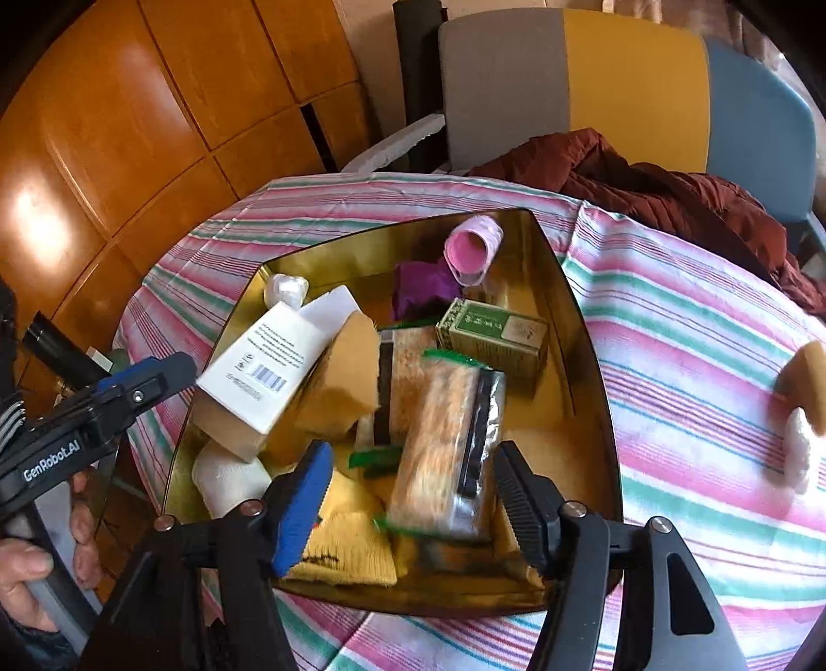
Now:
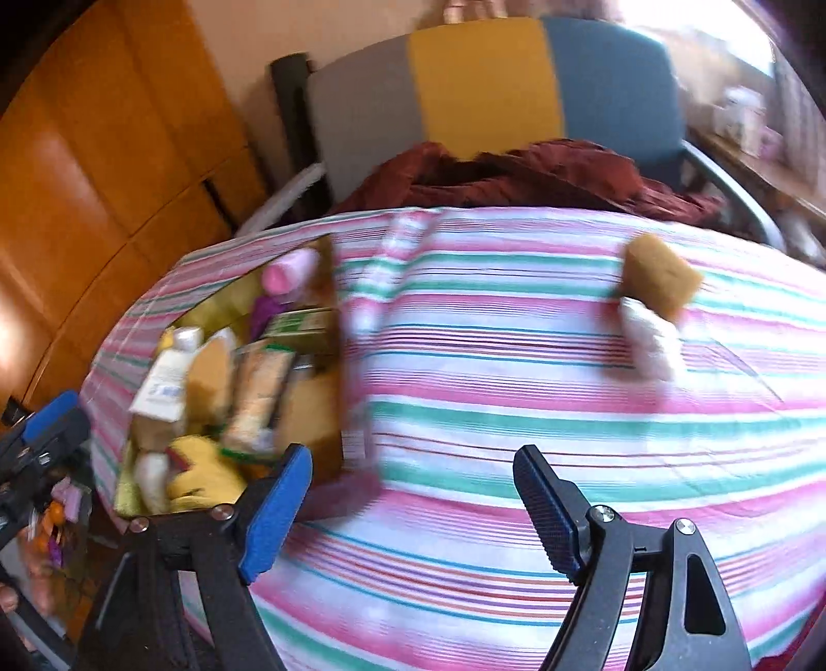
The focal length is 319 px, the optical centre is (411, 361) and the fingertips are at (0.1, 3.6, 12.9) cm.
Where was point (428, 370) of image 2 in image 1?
[640, 434]
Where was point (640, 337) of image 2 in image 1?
[799, 452]
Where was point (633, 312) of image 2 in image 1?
[802, 424]
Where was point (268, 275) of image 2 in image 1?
[451, 243]
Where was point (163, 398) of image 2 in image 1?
[254, 385]
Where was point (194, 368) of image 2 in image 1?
[330, 360]
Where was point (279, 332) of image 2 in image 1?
[460, 329]
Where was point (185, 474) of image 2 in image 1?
[313, 532]
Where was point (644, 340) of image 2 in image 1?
[801, 456]
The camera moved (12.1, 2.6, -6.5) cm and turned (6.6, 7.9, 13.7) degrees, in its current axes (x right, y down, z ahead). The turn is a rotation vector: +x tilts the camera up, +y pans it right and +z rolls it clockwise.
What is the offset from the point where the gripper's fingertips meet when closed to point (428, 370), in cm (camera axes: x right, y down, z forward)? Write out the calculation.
Same point in image 1: (640, 434)
Lens distortion: too large to triangulate
Estimated depth ≈ 24.4 cm
Right of the camera = (x − centre x) × depth / focal length = (428 − 411) × 24.4 / 319 = 1.3 cm
Down from the camera = (y − centre y) × depth / focal length = (370 − 361) × 24.4 / 319 = 0.7 cm
Offset = (right, down, depth) − fingertips = (1.3, 0.7, 24.4) − (0.1, 3.6, 12.9) = (1.2, -2.9, 11.5) cm
Would the fingertips close on that exact spot? no
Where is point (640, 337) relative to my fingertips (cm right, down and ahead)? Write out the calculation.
Same point in image 1: (799, 452)
Lens distortion: too large to triangulate
Estimated depth ≈ 18.4 cm
Right of the camera ≈ 16.4 cm
Down from the camera ≈ -1.7 cm
Offset = (right, down, depth) − fingertips = (16.4, -1.7, 18.4) − (0.1, 3.6, 12.9) = (16.3, -5.3, 5.5) cm
Would the fingertips close on that exact spot? no
